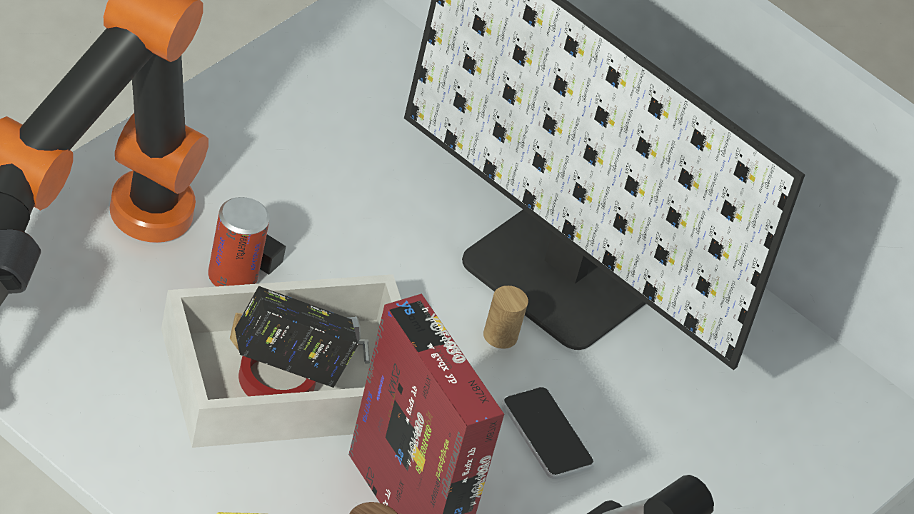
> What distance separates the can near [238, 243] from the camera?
4.58 m
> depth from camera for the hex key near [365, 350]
4.62 m
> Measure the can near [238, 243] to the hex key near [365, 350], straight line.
0.22 m
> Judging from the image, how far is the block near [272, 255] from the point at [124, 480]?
0.42 m
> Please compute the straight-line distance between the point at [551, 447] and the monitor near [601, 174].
0.36 m
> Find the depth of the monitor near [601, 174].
4.61 m
